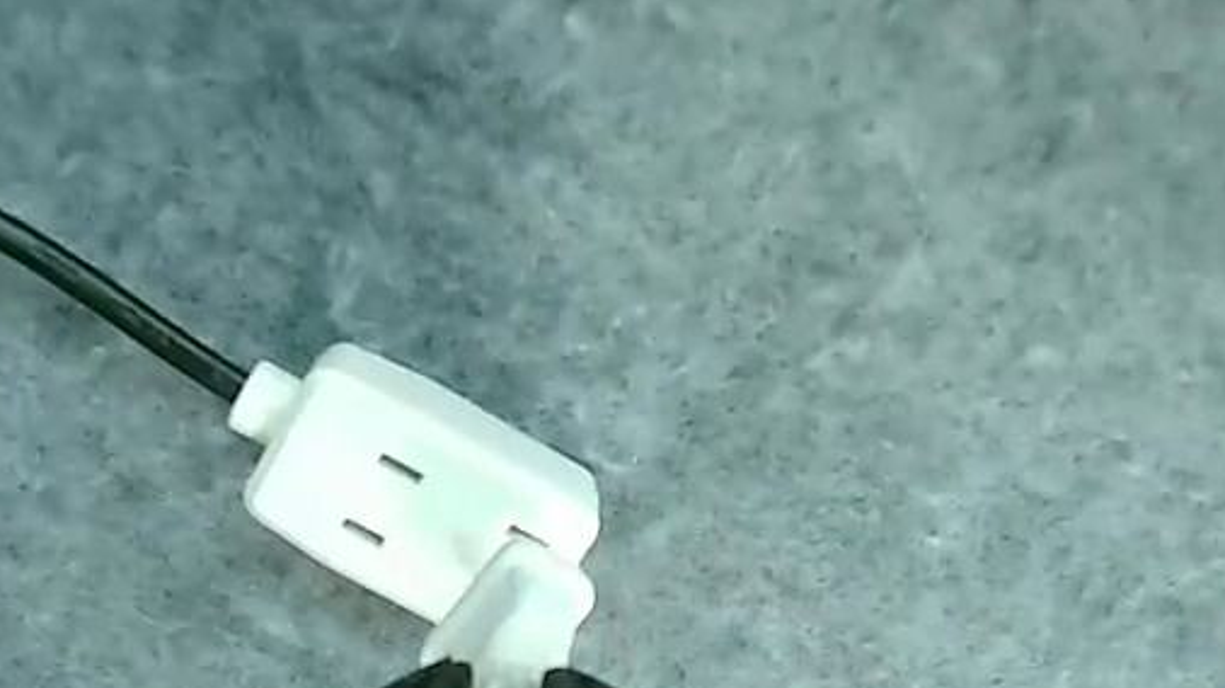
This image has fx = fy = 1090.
Physically, the white plug at (400,485) is about 4.6 cm in length.
The breadth of the white plug at (400,485) is about 3.2 cm.
In this image, the depth of the white plug at (400,485) is roughly 16.1 cm.
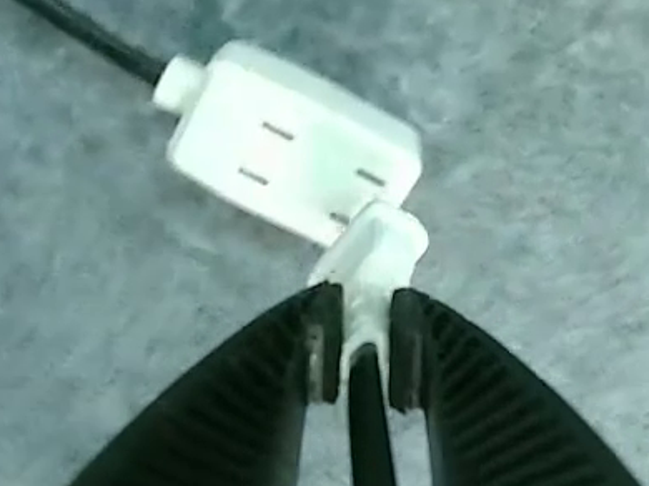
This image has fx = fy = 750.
In this image, the depth of the white plug at (282,142) is roughly 15.4 cm.
